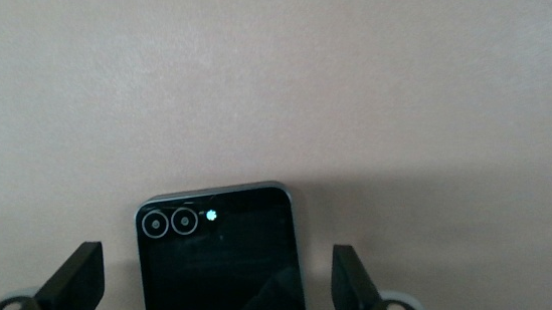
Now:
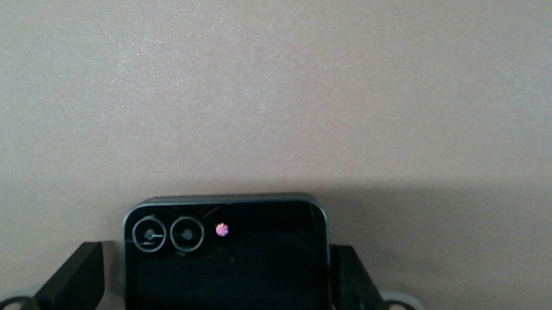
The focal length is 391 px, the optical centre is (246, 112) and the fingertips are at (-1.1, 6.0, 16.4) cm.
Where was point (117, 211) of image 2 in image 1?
[127, 209]
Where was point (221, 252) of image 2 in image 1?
[212, 232]
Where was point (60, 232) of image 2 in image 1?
[84, 230]
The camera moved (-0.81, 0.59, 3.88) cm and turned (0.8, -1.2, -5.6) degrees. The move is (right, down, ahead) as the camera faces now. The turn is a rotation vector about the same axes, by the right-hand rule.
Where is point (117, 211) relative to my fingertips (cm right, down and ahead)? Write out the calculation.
Same point in image 1: (127, 209)
Lens distortion: small
Without the rotation = (127, 209) rotated by (-0.8, 1.2, 5.6) degrees = (126, 203)
Shift in x = 126 - 117 = 9 px, too small to triangulate
Estimated depth: about 15.2 cm
Right of the camera = (x - centre x) * depth / focal length = (117 - 246) * 15.2 / 391 = -5.0 cm
Down from the camera = (y - centre y) * depth / focal length = (211 - 112) * 15.2 / 391 = 3.8 cm
Offset = (right, down, depth) - fingertips = (-5.0, 3.8, 15.2) - (-1.1, 6.0, 16.4) = (-3.9, -2.2, -1.2) cm
Would closing now pinch that exact spot? no
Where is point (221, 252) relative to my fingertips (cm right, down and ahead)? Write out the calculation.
Same point in image 1: (212, 232)
Lens distortion: small
Without the rotation = (212, 232) rotated by (-0.8, 1.2, 5.6) degrees = (208, 234)
Shift in y = 234 - 252 = -18 px
Pixels from centre = 234 - 112 = 122 px
Depth = (focal length * move down - pixels from centre * move ahead) / shift = (391 * 0.59 - 122 * 3.88) / (-18) = (230.69 - 473.36) / (-18) = -242.67 / (-18) = 13.5 cm
Right of the camera = (x - centre x) * depth / focal length = (221 - 246) * 13.5 / 391 = -0.9 cm
Down from the camera = (y - centre y) * depth / focal length = (252 - 112) * 13.5 / 391 = 4.8 cm
Offset = (right, down, depth) - fingertips = (-0.9, 4.8, 13.5) - (-1.1, 6.0, 16.4) = (0.2, -1.2, -2.9) cm
Would closing now pinch that exact spot? maybe
